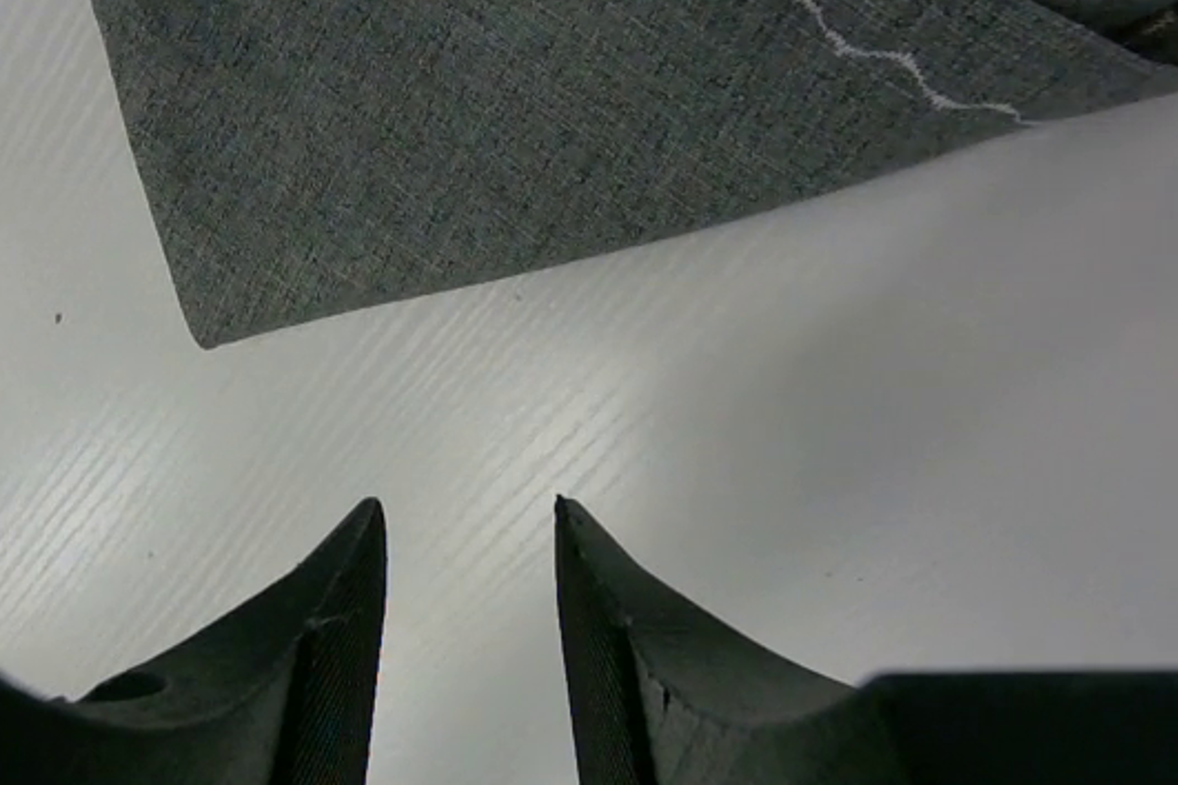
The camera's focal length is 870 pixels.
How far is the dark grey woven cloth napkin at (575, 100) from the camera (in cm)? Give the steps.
Actual size ≈ 24.0 cm
Edge pixels: (120, 100), (1130, 100)
Size in pixels = 1130 - 120 = 1010 px
Depth = focal length × actual size / size in pixels = 870 × 24.0 / 1010 = 20.7 cm
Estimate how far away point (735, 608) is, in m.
0.242
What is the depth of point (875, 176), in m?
0.191
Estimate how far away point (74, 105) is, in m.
0.244
